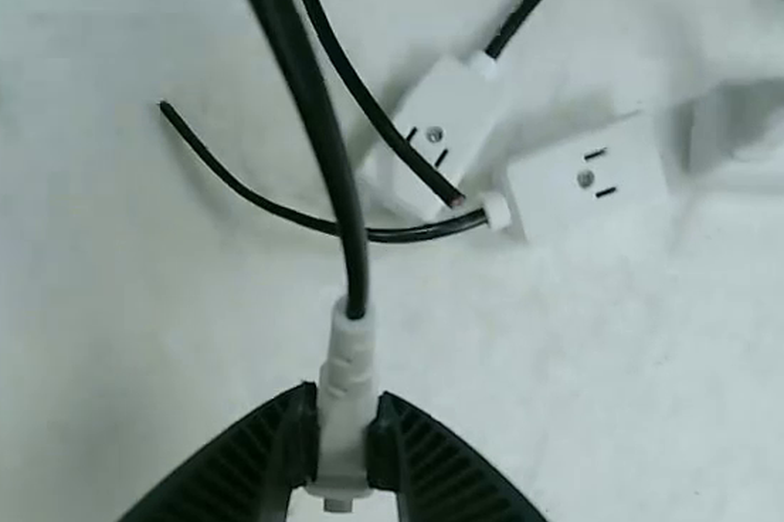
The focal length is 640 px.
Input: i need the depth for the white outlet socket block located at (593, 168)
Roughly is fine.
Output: 0.21 meters.
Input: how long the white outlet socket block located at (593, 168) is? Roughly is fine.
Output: 0.05 meters.
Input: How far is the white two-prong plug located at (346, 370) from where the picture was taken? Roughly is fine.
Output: 0.12 meters.
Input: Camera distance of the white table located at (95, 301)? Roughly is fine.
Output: 0.24 meters.
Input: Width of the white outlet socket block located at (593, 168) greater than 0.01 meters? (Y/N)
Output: Y.
